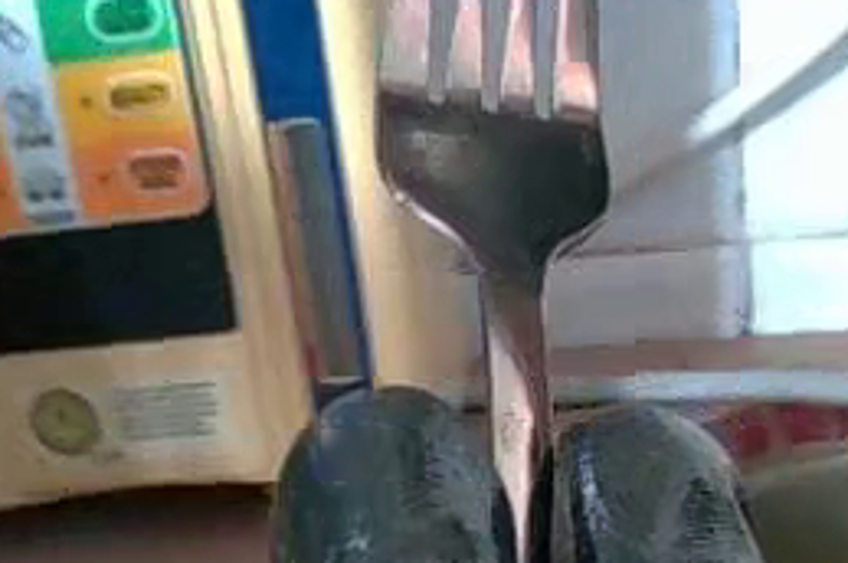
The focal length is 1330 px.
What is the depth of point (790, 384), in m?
0.425
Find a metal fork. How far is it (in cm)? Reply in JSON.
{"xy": [502, 165], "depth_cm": 13.1}
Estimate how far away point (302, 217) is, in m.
0.332
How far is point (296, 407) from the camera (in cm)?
34.9
